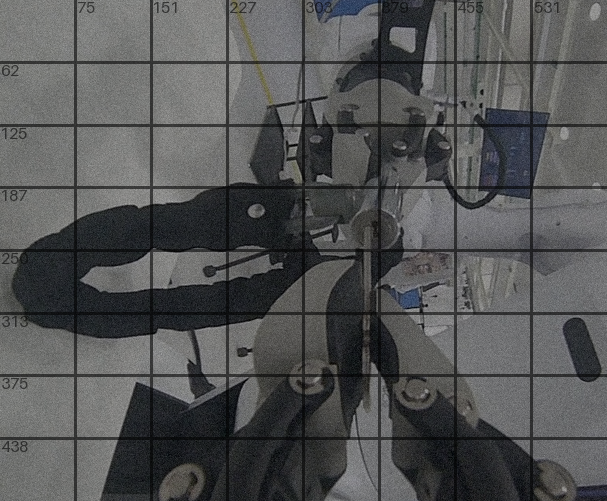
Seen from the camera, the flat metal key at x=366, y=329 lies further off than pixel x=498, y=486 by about 5.3 centimeters.
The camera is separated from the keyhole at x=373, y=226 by 14.3 centimeters.
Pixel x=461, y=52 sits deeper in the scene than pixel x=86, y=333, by 493.9 centimeters.
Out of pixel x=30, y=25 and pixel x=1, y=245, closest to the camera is pixel x=1, y=245.
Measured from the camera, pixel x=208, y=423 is 77.5 centimeters away.
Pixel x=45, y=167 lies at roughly 27.9 centimeters from the camera.
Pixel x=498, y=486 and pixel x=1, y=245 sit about 28.1 centimeters from each other.
